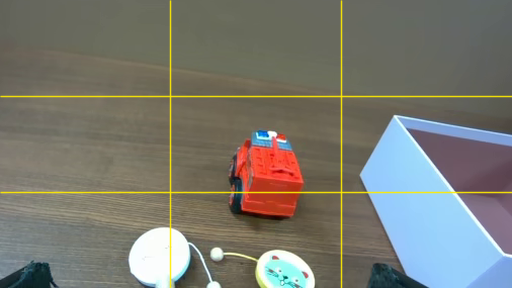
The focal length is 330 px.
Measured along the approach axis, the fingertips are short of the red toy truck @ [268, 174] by 0.187 metres.
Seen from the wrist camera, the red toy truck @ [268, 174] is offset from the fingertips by 0.051 metres to the right.
